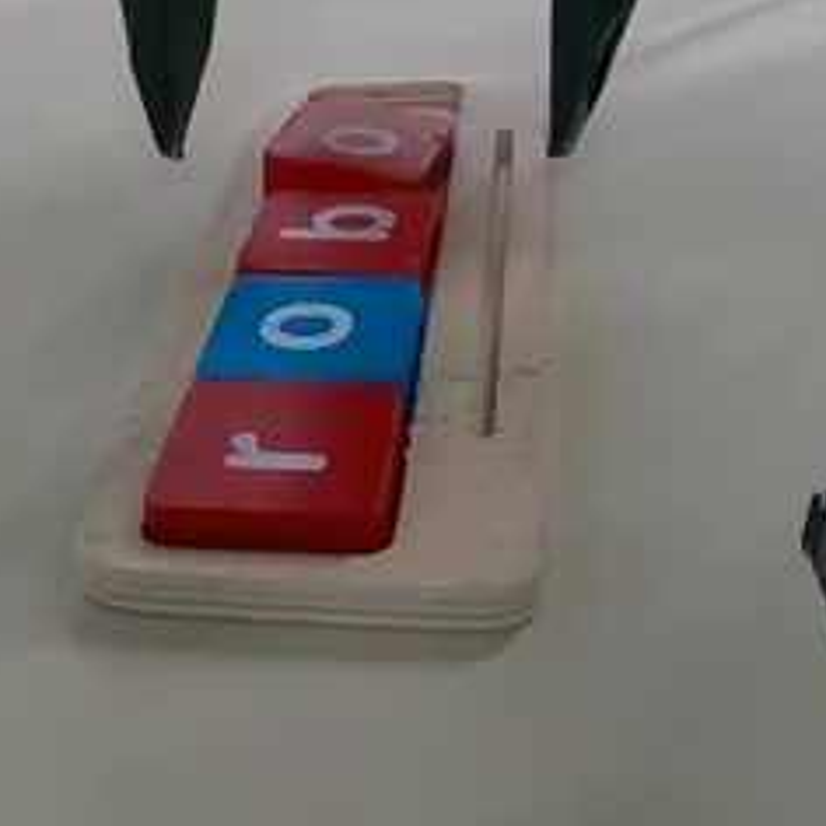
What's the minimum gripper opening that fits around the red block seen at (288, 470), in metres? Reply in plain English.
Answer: The red block seen at (288, 470) is approximately 0.033 m in width.
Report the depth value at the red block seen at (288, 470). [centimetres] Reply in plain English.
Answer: The distance between the lens and the red block seen at (288, 470) is 18.2 cm.
